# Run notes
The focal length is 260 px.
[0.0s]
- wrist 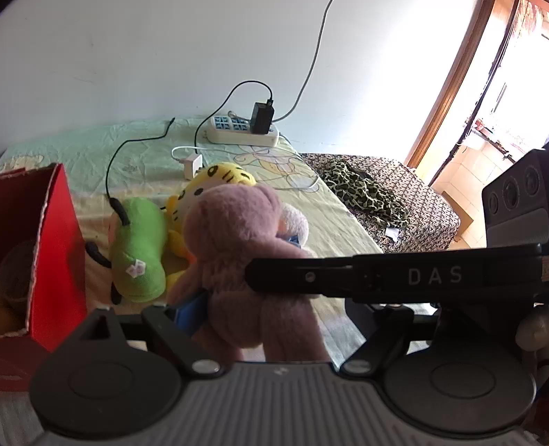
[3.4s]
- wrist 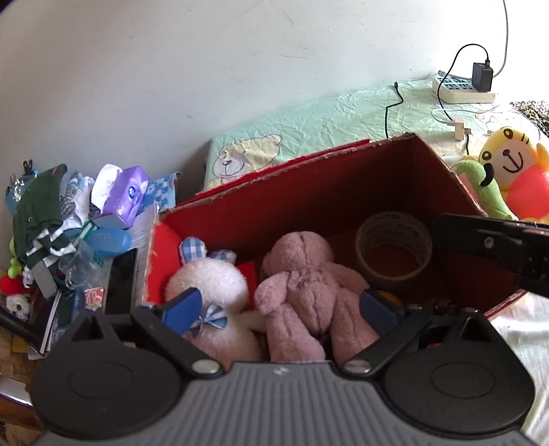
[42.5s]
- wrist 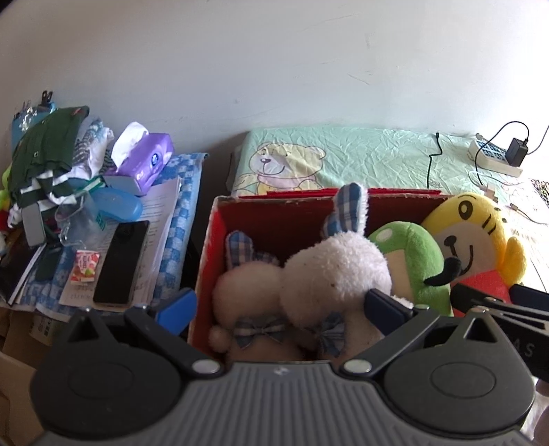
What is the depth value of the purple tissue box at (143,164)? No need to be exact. 456 millimeters.
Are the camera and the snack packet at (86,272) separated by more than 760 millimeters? No.
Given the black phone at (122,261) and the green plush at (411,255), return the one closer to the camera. The green plush.
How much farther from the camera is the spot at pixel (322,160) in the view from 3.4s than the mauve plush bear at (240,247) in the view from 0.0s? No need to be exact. 108 millimeters.
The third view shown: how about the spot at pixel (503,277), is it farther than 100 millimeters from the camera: Yes.
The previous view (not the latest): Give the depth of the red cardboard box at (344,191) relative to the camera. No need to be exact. 269 millimeters.
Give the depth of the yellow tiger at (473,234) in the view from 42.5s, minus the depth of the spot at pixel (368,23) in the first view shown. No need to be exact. -420 millimeters.
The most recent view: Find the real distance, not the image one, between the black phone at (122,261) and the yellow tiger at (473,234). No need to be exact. 455 millimeters.
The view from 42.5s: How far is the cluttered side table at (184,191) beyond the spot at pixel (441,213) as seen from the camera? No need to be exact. 254 millimeters.
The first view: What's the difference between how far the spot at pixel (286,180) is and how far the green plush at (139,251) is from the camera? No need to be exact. 287 millimeters.
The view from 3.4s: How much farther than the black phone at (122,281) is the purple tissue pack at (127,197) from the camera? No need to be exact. 99 millimeters.
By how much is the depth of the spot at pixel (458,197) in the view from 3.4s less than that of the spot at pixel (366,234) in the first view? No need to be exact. 267 millimeters.
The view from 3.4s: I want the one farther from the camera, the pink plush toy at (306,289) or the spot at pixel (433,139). The spot at pixel (433,139).
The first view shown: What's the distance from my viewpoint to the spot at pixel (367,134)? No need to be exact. 977 millimeters.
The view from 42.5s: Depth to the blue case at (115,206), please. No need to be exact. 420 millimeters.
